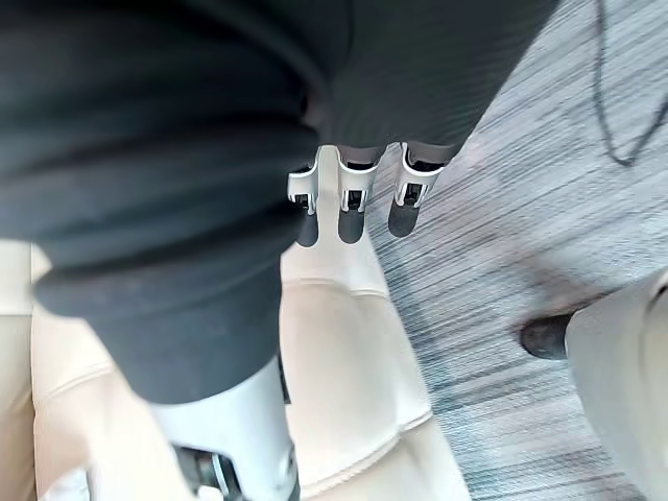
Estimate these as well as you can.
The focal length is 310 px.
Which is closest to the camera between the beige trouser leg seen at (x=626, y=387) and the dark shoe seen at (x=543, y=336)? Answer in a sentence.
The beige trouser leg seen at (x=626, y=387) and the dark shoe seen at (x=543, y=336) differ in depth, and the closer of them is the beige trouser leg.

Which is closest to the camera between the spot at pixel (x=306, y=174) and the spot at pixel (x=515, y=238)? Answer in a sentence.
The spot at pixel (x=306, y=174) and the spot at pixel (x=515, y=238) differ in depth, and the closer of them is the spot at pixel (x=306, y=174).

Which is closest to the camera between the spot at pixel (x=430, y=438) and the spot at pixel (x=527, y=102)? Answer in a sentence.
The spot at pixel (x=430, y=438) and the spot at pixel (x=527, y=102) differ in depth, and the closer of them is the spot at pixel (x=430, y=438).

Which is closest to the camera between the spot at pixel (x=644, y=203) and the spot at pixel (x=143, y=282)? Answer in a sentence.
The spot at pixel (x=644, y=203) and the spot at pixel (x=143, y=282) differ in depth, and the closer of them is the spot at pixel (x=143, y=282).

